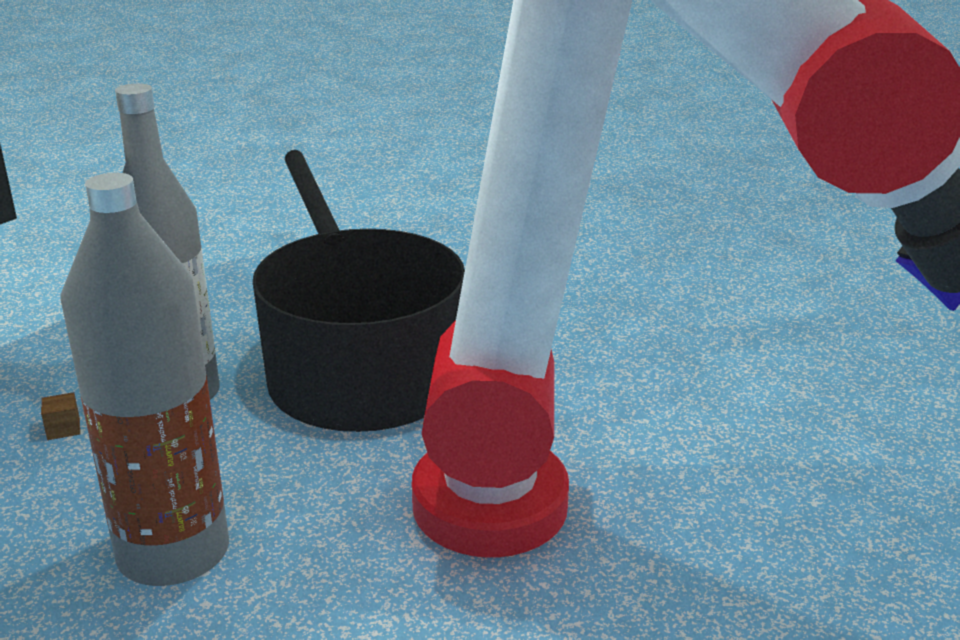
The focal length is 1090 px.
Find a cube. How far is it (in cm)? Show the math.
Pixel: (60, 416)
Edges: (57, 395), (63, 436)
Span in pixels = √((63 - 57)² + (436 - 395)²) = 41 px
True span ≈ 3.8 cm
Depth = focal length × true span / span in pixels = 1090 × 3.8 / 41 = 101.0 cm
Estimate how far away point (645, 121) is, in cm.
175.8
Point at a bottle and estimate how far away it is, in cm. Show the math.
Pixel: (144, 392)
Edges: (80, 391), (204, 365)
Span in pixels = √((204 - 80)² + (391 - 365)²) = 127 px
True span ≈ 8.5 cm
Depth = focal length × true span / span in pixels = 1090 × 8.5 / 127 = 73.0 cm
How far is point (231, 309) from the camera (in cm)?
120.5
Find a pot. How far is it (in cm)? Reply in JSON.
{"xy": [353, 289], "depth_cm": 114.5}
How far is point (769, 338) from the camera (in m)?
1.155
